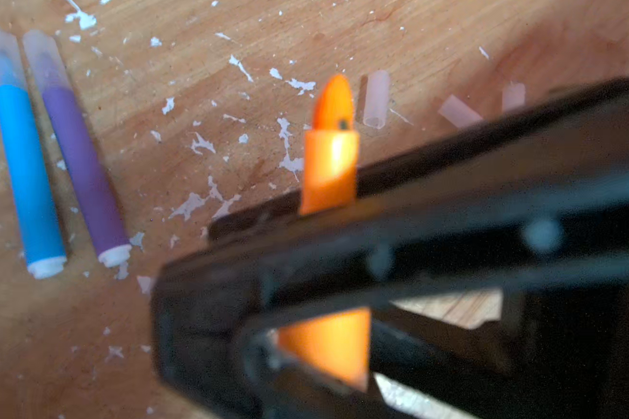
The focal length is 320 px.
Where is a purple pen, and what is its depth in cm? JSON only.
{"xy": [85, 169], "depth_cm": 17.1}
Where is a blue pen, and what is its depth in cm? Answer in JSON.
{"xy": [37, 215], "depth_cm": 16.0}
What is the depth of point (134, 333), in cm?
16.4
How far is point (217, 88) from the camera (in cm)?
21.2
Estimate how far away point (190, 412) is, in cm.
15.9
